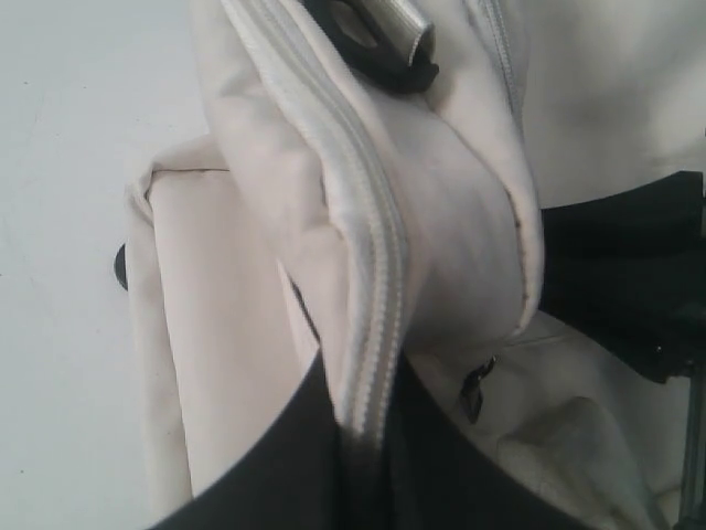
The distance between the lens and the surface at (x=20, y=214) is 0.252 m.
The distance from the camera to the surface at (x=54, y=292) is 0.238 m.
The surface at (x=127, y=242) lies at roughly 0.252 m from the camera.
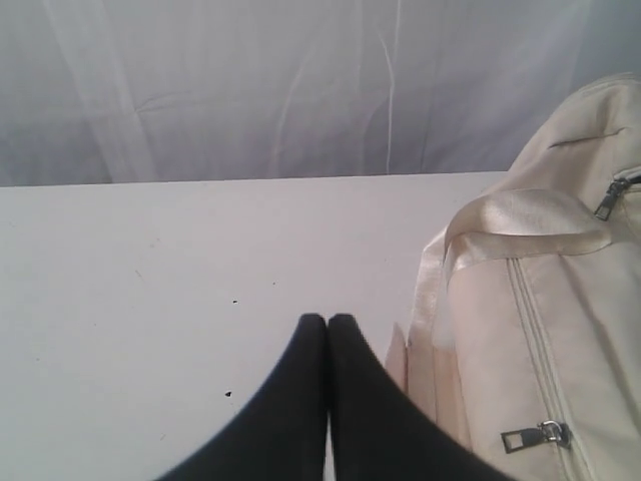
The distance between the lens and the surface at (x=110, y=169) is 0.667 m.
The distance from the camera to the surface at (x=503, y=363) is 0.313 m.
The surface at (x=616, y=124) lies at roughly 0.389 m from the camera.
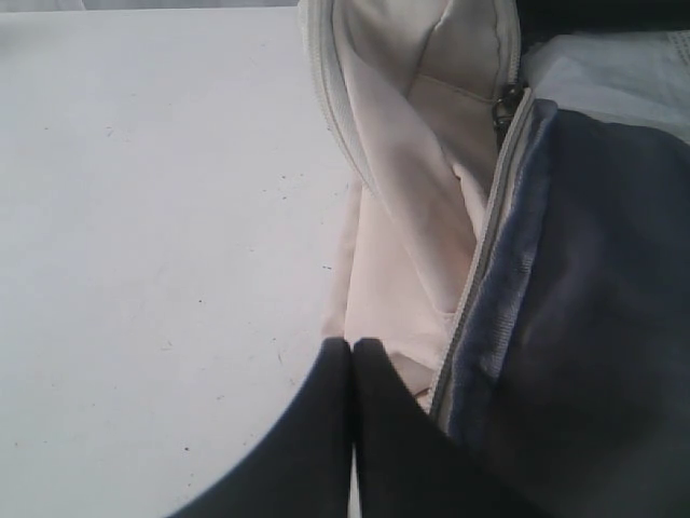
The distance between the lens and the surface at (x=394, y=131) is 0.186 m.
The distance from the camera to the surface at (x=657, y=69) is 0.327 m.
The surface at (x=639, y=53) lies at roughly 0.343 m from the camera.
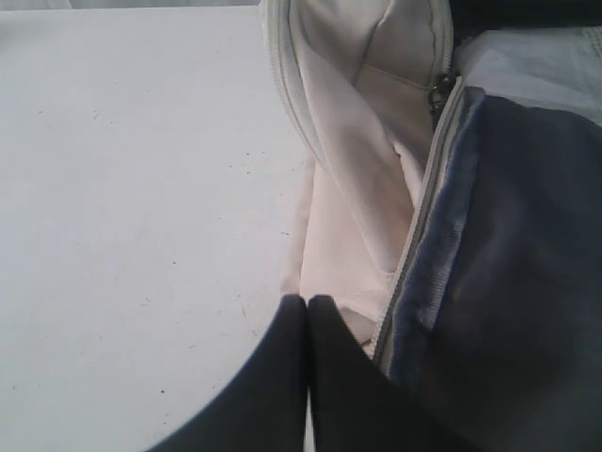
The distance between the lens and the surface at (x=244, y=297) is 0.281 m.
The distance from the camera to the surface at (x=487, y=118) is 0.187 m.
The surface at (x=524, y=136) lies at roughly 0.184 m from the camera.
